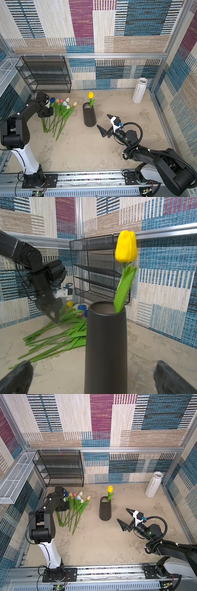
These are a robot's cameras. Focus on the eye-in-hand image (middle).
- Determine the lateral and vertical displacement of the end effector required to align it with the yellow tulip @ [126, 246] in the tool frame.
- 4.9 centimeters right, then 6.5 centimeters up
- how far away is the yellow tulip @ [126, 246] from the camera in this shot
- 18.1 centimeters
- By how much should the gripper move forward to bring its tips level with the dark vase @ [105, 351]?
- 9.6 centimeters
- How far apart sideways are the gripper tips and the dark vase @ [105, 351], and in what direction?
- 2.3 centimeters right
